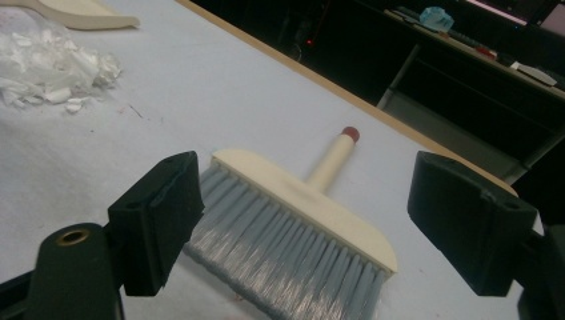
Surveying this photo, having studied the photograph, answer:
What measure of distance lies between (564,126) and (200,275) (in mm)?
1701

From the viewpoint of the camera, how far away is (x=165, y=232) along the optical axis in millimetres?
73

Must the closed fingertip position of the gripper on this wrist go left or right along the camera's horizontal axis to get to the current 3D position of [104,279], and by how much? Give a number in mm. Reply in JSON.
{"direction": "left", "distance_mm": 41}

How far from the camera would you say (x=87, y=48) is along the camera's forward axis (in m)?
0.33

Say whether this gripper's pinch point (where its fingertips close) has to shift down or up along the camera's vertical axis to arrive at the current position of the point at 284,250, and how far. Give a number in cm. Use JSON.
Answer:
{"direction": "down", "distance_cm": 5.5}

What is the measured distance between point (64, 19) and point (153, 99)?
0.17 metres

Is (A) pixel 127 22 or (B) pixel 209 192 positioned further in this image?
(A) pixel 127 22

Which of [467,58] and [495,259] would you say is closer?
[495,259]

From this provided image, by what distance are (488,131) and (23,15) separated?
171.1 centimetres

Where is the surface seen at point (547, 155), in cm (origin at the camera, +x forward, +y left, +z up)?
(133.4, -122.9, 2.0)

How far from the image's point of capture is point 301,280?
186 millimetres

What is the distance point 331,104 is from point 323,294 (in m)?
0.31

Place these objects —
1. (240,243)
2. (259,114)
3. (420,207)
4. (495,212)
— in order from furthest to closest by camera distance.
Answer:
(259,114), (240,243), (420,207), (495,212)

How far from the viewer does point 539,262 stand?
61 mm

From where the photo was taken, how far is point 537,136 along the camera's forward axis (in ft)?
4.36

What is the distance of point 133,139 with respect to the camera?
0.24 m

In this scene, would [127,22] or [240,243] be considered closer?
[240,243]

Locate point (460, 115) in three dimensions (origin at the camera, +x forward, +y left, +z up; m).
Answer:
(1.459, -0.904, 0.225)

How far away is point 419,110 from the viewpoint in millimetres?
1560

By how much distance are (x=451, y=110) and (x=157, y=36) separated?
148.9 centimetres

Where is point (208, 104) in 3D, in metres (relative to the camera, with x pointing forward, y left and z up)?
(0.324, 0.082, 0.062)

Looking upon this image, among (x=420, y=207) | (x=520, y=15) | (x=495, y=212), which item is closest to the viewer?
(x=495, y=212)

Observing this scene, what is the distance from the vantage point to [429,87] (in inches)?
58.54

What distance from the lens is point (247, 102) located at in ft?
1.17

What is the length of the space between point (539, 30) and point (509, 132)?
0.47 metres

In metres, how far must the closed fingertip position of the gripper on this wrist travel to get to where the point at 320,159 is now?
0.21

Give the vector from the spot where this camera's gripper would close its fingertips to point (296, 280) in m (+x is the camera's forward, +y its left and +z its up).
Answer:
(0.072, 0.000, -0.071)
